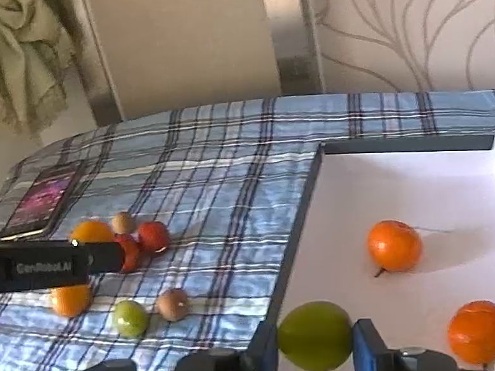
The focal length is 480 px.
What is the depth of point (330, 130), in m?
0.547
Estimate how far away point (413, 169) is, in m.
0.438
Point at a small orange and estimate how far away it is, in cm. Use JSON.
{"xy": [394, 242], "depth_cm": 32.4}
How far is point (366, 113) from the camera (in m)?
0.558
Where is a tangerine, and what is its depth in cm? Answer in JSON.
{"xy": [72, 300], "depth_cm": 35.1}
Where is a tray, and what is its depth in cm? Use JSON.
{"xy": [455, 190], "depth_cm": 41.3}
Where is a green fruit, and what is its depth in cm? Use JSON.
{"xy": [316, 340], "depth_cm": 14.3}
